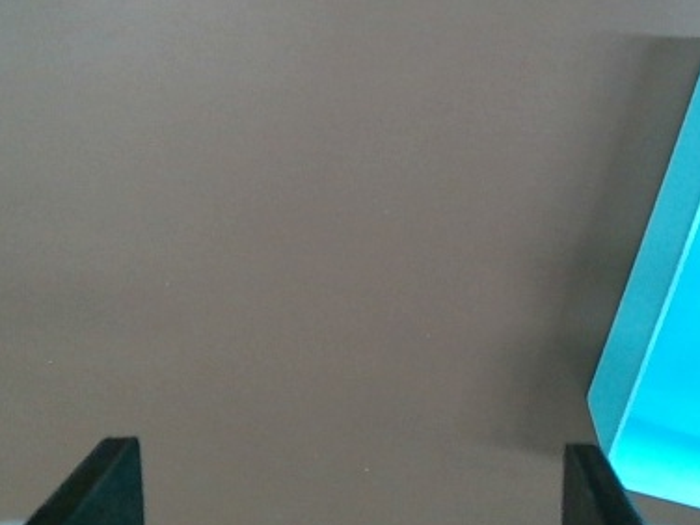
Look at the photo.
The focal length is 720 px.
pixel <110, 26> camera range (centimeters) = 53.7
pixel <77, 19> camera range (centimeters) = 53.8
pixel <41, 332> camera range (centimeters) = 59.9
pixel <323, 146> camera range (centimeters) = 54.3
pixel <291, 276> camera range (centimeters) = 56.9
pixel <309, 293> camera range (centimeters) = 57.1
